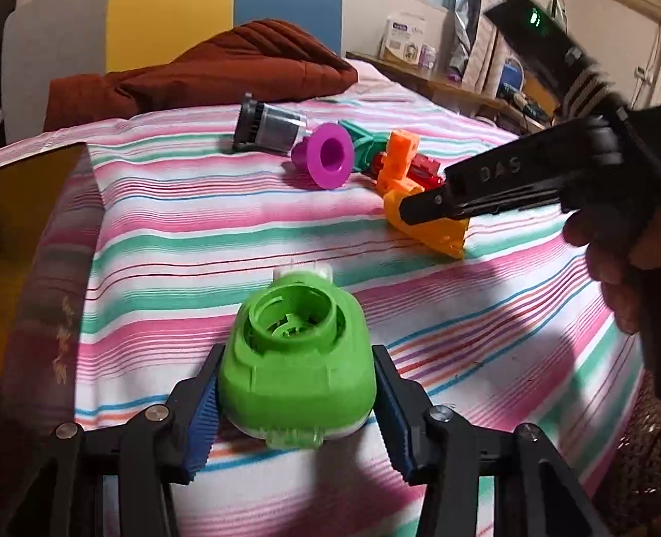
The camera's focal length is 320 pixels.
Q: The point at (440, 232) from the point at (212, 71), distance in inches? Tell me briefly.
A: I'd say 14.5 in.
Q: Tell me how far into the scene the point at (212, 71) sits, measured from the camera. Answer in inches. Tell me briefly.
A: That's 13.9 in.
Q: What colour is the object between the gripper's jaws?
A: It is bright green.
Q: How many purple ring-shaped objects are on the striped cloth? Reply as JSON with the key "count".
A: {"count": 1}
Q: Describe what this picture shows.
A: A gripper's jaws are around a plastic object on a striped cloth, with several colourful plastic items further back and a hand holding a black device on the right.
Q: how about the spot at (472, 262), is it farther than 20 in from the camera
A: nope
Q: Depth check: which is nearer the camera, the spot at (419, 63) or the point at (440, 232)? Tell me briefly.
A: The point at (440, 232), I think.
